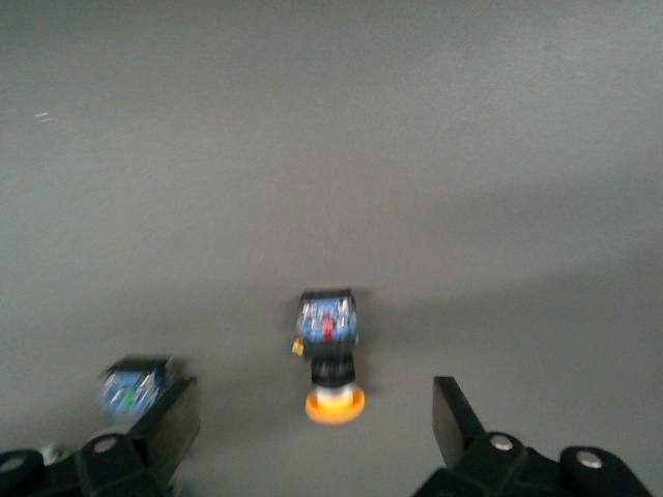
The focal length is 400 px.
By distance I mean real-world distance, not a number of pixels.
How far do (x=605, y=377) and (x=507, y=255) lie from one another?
11.5 cm

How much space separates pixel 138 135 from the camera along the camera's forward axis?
25.1 cm

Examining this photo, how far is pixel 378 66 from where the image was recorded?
0.793 feet

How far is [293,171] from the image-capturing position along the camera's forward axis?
25.3 cm

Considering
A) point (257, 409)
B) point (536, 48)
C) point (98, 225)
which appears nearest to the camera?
point (536, 48)

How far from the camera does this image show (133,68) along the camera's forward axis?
0.244 metres

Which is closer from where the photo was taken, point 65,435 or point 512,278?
point 512,278

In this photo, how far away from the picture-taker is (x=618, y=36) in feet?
0.778

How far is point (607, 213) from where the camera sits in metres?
0.256

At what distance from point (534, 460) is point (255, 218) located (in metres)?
0.202

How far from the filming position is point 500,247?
26.1 cm

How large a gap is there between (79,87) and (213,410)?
0.755ft

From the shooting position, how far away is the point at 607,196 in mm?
254

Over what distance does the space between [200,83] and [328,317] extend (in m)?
0.164

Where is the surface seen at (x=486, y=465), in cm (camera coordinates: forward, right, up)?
(9.6, 3.7, -5.2)

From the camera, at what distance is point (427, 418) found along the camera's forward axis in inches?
11.15

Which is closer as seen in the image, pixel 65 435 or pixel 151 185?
pixel 151 185

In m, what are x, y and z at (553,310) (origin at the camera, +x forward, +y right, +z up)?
(0.268, 0.147, -0.040)

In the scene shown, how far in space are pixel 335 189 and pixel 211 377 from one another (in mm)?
156

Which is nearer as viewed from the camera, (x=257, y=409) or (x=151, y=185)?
(x=151, y=185)

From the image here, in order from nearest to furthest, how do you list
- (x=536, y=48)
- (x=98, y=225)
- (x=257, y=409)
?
(x=536, y=48) → (x=98, y=225) → (x=257, y=409)

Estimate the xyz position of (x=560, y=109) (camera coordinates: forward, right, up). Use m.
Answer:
(0.245, 0.140, 0.087)

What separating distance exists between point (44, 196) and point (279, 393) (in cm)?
20.4
